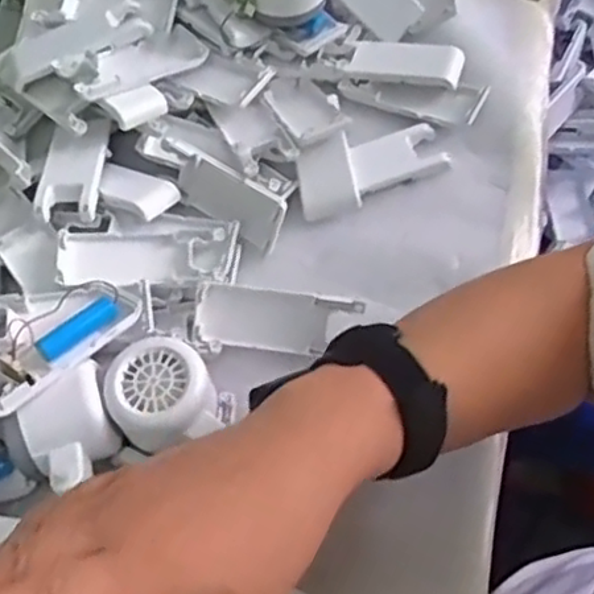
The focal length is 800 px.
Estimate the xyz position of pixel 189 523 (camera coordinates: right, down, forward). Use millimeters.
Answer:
(-39, 83, 293)

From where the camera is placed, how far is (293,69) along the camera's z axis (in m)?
0.58

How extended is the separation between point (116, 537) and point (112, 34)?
385 mm

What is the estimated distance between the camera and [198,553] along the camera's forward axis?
0.951 ft

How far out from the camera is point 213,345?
497 millimetres

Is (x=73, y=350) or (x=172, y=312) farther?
(x=172, y=312)

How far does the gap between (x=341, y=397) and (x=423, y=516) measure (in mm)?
235

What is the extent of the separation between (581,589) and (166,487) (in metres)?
0.30

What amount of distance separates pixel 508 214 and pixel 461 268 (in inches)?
2.08

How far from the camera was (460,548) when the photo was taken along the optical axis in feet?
1.70

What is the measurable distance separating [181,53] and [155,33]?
0.02 meters

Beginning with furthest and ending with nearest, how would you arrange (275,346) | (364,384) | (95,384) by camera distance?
(275,346)
(95,384)
(364,384)

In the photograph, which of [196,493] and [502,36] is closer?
[196,493]

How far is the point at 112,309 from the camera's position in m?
0.47

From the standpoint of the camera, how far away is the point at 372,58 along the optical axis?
0.58m

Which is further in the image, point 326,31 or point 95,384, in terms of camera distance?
point 326,31

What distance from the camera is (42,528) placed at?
29.9 centimetres

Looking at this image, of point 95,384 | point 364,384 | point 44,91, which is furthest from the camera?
point 44,91

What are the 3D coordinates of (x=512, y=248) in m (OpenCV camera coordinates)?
(0.140, -0.031, 0.518)

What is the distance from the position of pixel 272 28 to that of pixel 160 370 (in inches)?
10.65

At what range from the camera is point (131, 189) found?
0.55m

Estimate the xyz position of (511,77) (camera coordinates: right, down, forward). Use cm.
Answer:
(15.7, -16.1, 58.1)

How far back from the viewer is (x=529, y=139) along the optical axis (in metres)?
0.56
